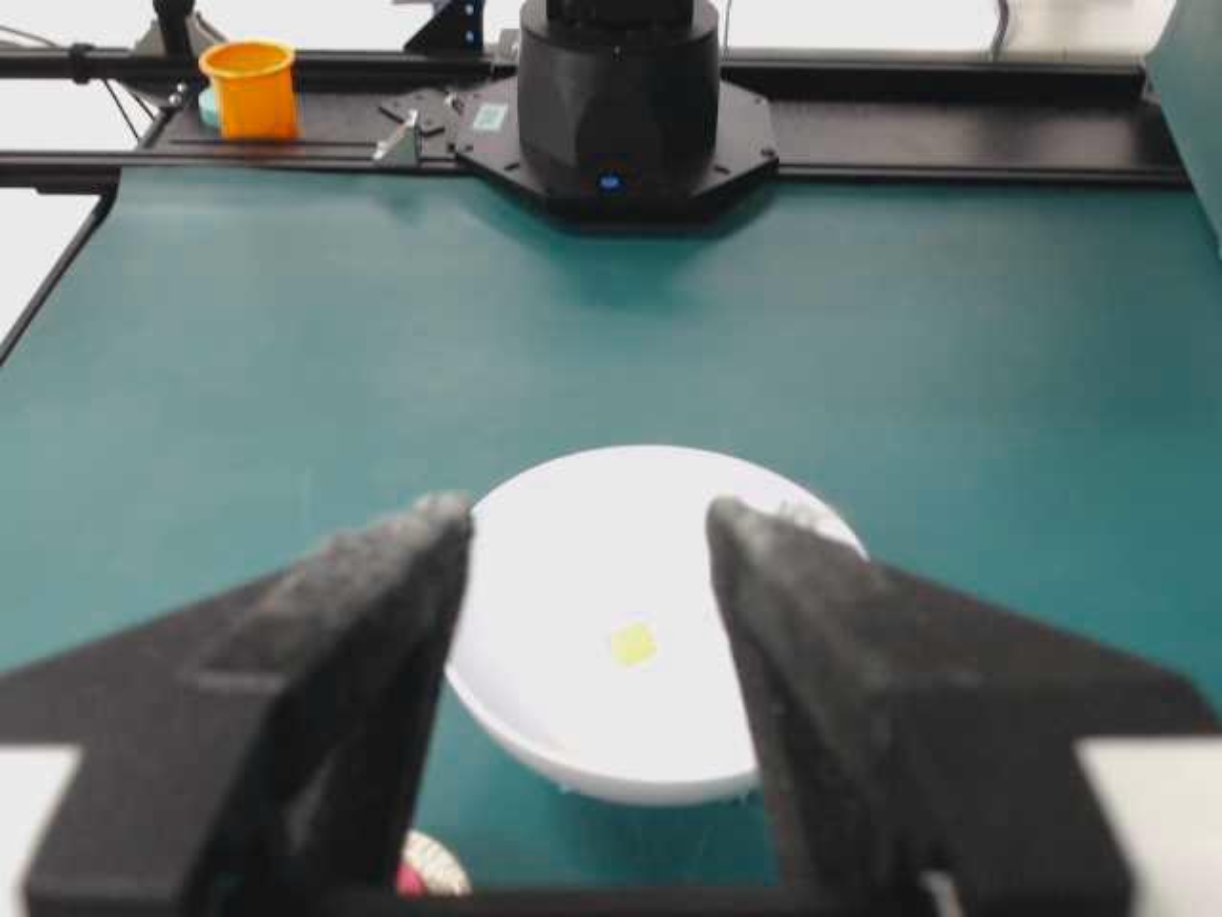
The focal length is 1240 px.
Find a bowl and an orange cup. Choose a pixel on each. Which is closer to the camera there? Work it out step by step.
Bowl: pixel (573, 574), depth ≈ 47.6 cm
Orange cup: pixel (251, 86), depth ≈ 82.4 cm
Depths: 47.6 < 82.4
Closer to the camera: bowl
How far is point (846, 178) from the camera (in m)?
0.814
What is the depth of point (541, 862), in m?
0.409
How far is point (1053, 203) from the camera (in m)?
0.799
